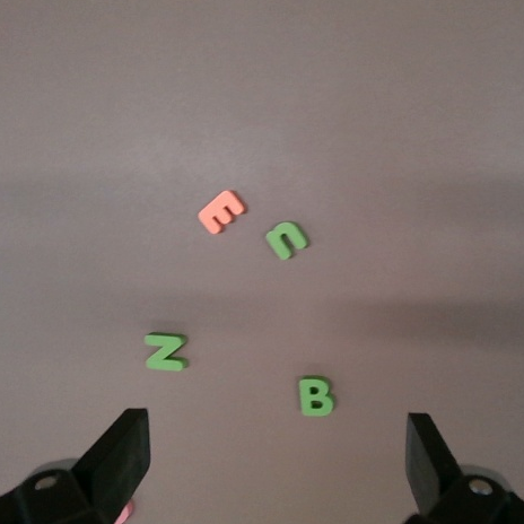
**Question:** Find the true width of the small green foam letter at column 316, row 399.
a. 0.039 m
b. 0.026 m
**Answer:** b. 0.026 m

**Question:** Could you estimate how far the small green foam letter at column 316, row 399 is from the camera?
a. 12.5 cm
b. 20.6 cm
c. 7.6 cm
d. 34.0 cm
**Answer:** d. 34.0 cm

